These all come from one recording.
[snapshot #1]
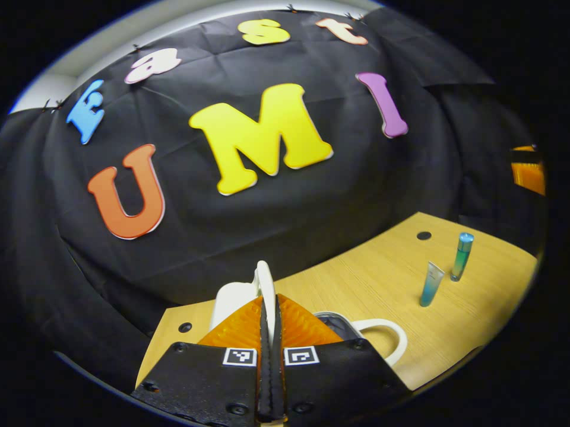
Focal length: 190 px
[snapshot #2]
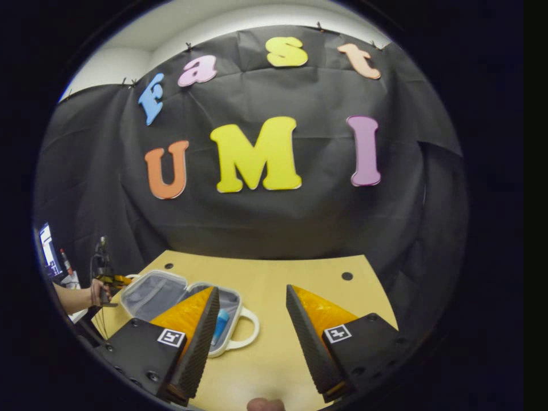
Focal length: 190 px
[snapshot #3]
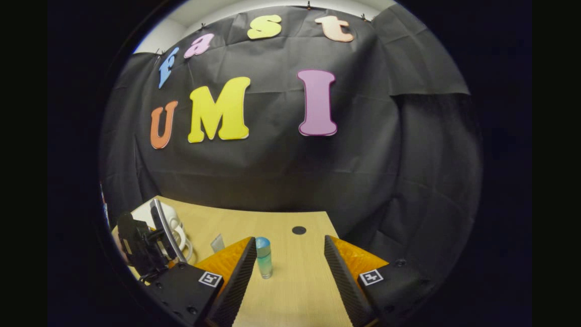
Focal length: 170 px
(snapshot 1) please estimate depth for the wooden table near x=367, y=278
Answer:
448 mm
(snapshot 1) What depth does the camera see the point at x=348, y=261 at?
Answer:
547 mm
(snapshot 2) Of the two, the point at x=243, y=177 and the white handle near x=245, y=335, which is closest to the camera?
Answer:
the white handle near x=245, y=335
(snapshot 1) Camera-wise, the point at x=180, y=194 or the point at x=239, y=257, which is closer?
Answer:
the point at x=180, y=194
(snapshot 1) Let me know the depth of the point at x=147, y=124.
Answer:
399 mm
